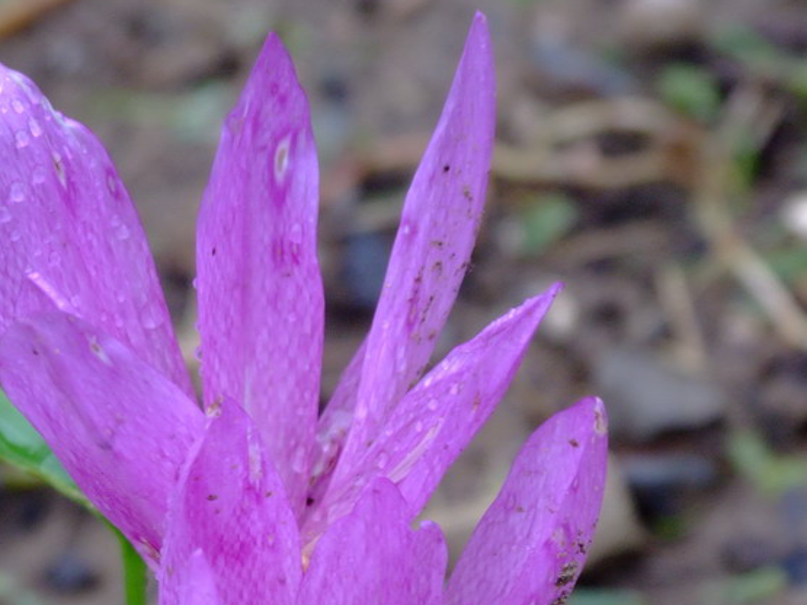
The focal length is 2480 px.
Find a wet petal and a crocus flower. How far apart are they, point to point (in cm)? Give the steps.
Wet petal: pixel (266, 266), depth: about 21.1 cm
Crocus flower: pixel (245, 293), depth: about 21.2 cm
Difference in the image plane: about 0.3 cm
Depth difference = 21.2 - 21.1 = 0.1 cm
Straight-line distance = sqrt(difference in the image plane^2 + depth difference^2) = sqrt(0.3^2 + 0.1^2) = 0.3 cm
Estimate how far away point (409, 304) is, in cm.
20.9
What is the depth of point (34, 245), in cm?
20.3
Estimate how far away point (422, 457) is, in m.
0.20
